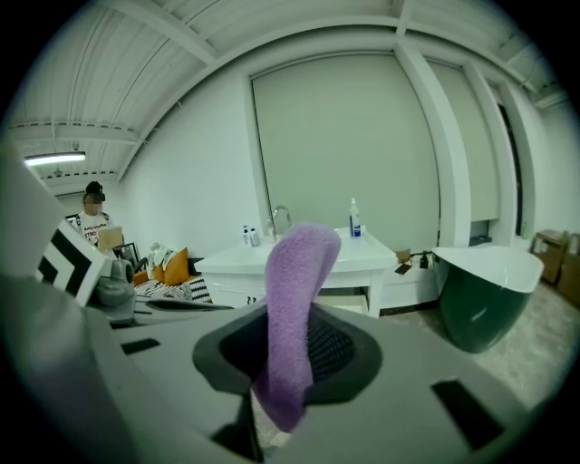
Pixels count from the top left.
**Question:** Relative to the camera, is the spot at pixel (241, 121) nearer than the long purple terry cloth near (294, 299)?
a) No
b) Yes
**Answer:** a)

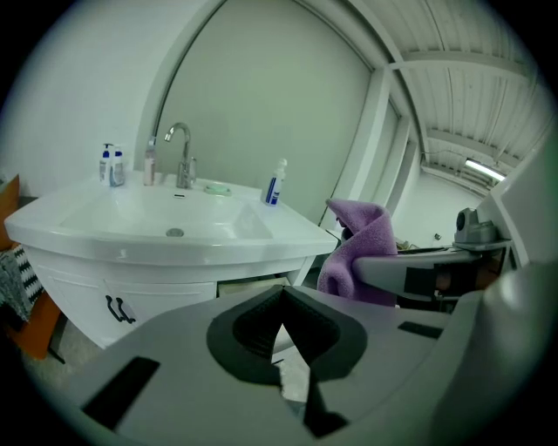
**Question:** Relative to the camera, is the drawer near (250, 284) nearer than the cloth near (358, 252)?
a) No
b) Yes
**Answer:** a)

